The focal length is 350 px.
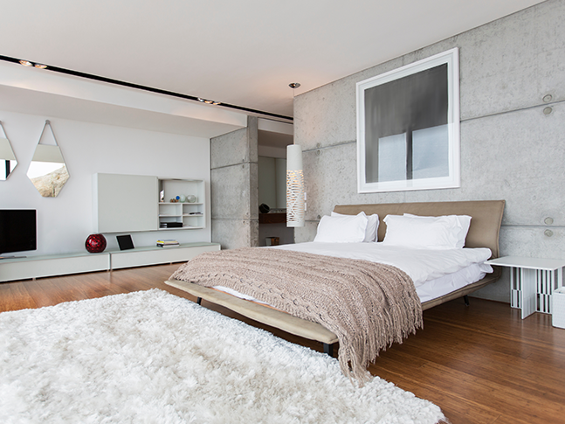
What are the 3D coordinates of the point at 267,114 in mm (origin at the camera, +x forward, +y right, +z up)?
(6735, -278, 1851)

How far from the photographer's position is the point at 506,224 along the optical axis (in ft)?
11.0

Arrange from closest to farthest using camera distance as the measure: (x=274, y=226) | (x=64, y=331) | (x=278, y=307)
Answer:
(x=278, y=307) → (x=64, y=331) → (x=274, y=226)

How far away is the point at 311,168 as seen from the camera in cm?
535

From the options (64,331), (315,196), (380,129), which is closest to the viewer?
(64,331)

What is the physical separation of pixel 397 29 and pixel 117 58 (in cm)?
322

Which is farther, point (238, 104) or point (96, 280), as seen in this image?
point (238, 104)

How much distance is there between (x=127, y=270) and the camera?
5.87m

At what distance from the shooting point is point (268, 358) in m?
2.12

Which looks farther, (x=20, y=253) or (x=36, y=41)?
(x=20, y=253)

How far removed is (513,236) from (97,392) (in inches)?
140

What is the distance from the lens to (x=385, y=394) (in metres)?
1.66

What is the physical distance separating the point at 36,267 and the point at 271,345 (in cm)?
449

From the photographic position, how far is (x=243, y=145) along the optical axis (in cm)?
665

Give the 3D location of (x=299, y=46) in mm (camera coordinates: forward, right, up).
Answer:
(3968, 190, 1862)

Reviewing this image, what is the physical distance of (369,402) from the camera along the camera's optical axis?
160 cm

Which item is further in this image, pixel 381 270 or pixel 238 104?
pixel 238 104

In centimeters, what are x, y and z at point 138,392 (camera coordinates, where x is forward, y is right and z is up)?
(176, -71, -89)

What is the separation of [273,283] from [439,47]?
3241 mm

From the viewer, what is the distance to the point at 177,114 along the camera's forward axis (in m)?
5.82

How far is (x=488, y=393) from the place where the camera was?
5.56 ft

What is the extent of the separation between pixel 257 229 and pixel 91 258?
8.96 ft

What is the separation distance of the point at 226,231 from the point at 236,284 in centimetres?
458
